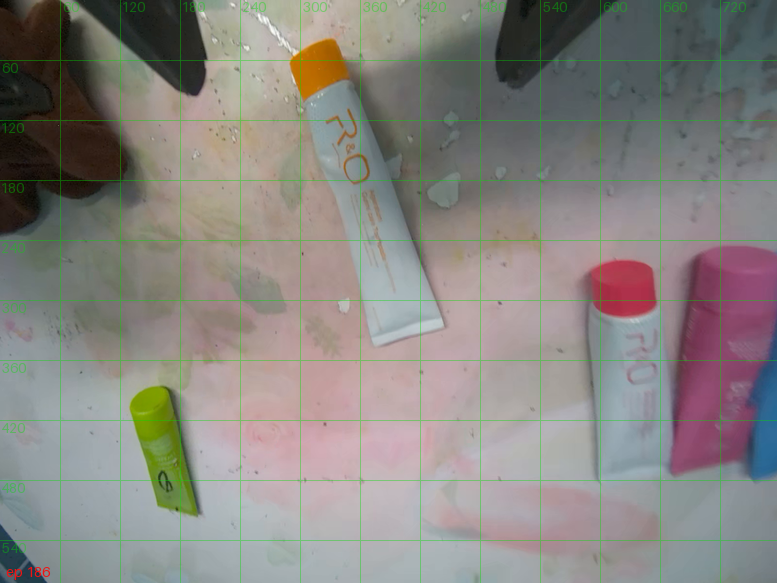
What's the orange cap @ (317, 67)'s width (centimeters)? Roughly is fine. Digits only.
3
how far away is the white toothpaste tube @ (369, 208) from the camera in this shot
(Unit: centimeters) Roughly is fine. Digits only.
20
